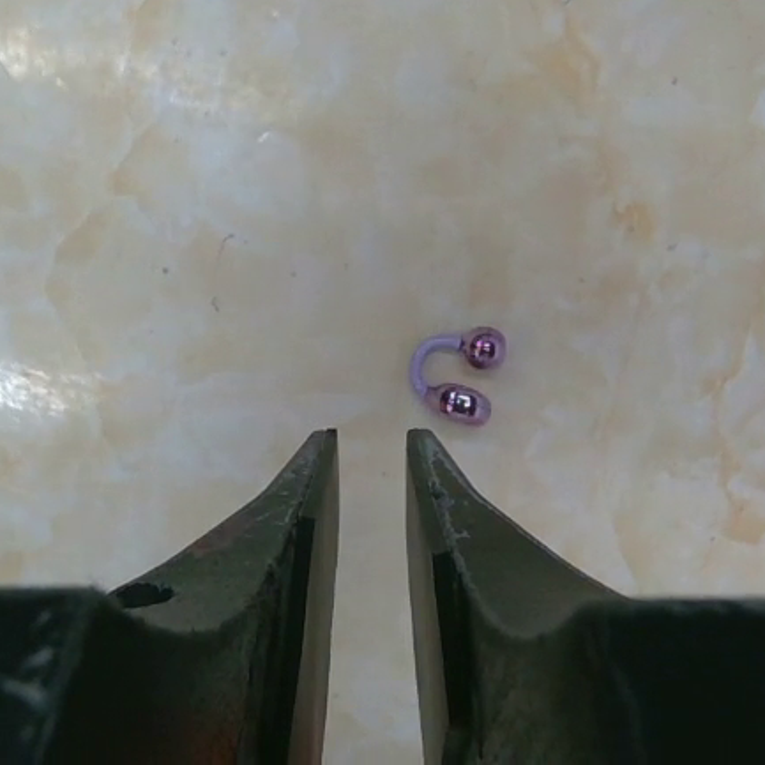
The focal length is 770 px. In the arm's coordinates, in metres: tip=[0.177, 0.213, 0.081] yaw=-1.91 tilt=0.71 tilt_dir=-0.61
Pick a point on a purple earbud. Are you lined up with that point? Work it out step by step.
Purple earbud: pixel (451, 398)
Spot straight below the gripper: (320, 372)
Gap right in the picture ≈ 0.038 m
Gap up in the picture ≈ -0.009 m
Picture right, in the arm's axes = (cos(yaw), sin(yaw)) = (cos(-1.91), sin(-1.91)) = (-0.333, -0.943)
Picture up, in the arm's axes = (-sin(yaw), cos(yaw)) = (0.943, -0.333)
Move = gap right × picture right + gap up × picture up = 0.038 × (-0.333, -0.943) + (-0.009) × (0.943, -0.333) = (-0.021, -0.033) m
Goal = tip + move = (0.177, 0.213) + (-0.021, -0.033) = (0.156, 0.180) m
Length of the move = √((-0.021)² + (-0.033)²) = 0.039 m
Lined up (within 0.02 m)? 0.039 ≥ 0.02, so no
